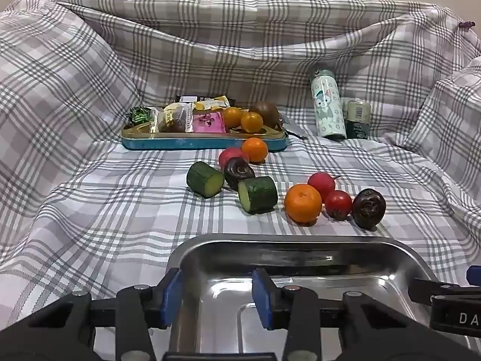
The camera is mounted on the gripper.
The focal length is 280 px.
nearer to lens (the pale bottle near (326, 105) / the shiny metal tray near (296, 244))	the shiny metal tray
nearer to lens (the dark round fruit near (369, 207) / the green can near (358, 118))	the dark round fruit
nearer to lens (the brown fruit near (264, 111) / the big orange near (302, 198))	the big orange
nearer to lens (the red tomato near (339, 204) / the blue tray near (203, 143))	the red tomato
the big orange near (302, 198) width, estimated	0.043 m
